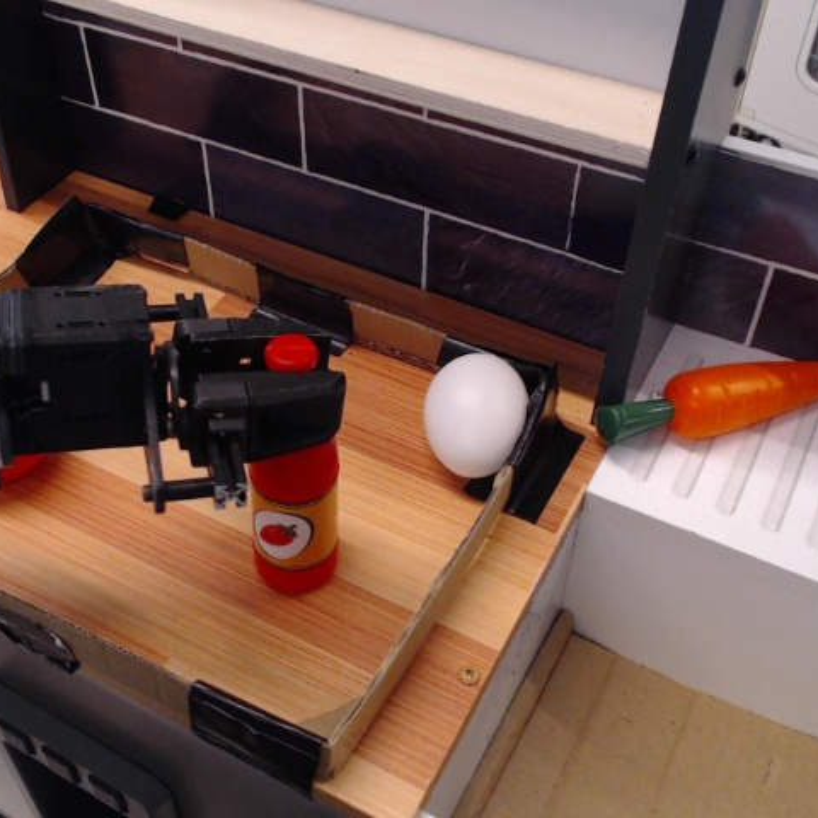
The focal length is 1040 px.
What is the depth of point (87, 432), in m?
0.323
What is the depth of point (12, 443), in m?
0.319
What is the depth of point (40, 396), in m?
0.310
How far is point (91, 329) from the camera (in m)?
0.304
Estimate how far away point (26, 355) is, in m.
0.300
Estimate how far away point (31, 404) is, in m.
0.311
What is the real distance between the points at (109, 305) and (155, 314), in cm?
5.7
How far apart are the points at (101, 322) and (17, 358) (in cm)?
2.6
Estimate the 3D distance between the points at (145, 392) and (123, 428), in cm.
2.2
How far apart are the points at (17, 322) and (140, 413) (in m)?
0.046
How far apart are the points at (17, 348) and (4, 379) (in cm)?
1.2
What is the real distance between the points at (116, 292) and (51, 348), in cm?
3.1
